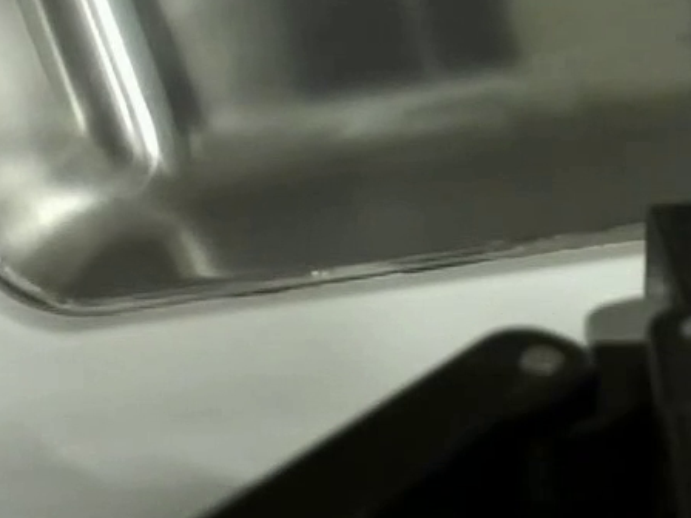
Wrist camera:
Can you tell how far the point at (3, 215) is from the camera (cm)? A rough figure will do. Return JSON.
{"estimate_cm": 52}

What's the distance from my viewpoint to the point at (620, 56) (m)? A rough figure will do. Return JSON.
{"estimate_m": 0.50}

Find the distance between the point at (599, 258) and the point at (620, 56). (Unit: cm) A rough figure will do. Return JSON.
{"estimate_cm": 12}

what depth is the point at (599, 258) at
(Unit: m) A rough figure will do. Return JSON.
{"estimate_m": 0.43}

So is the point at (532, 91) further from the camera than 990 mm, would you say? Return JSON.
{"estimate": false}

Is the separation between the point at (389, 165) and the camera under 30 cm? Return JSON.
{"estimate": false}

